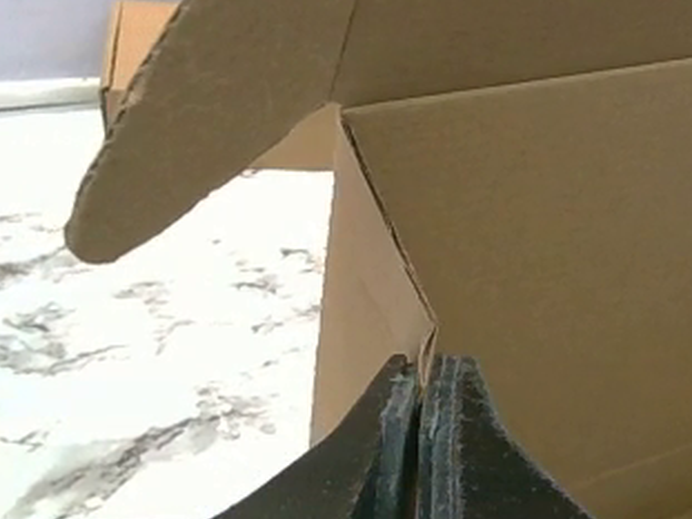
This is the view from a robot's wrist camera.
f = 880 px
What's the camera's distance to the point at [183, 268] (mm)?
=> 452 mm
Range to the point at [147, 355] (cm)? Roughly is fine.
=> 41 cm
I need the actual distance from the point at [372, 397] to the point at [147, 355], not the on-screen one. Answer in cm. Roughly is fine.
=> 31 cm
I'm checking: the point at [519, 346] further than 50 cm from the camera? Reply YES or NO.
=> NO
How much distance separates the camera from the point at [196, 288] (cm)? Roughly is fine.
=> 44 cm
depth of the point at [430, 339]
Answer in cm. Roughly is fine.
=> 13 cm
